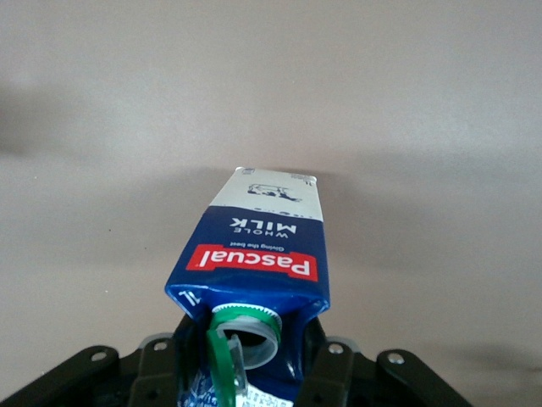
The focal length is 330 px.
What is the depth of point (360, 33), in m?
0.363
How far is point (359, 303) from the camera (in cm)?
42.4
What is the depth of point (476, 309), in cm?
42.7
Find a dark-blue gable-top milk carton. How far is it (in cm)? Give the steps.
Location: (249, 279)
Opposite edges: (166, 287), (329, 287)
Apparent size = 329 - 166 = 163 px
Real size: about 6.4 cm
Depth = focal length * real size / apparent size = 330 * 6.4 / 163 = 13.0 cm
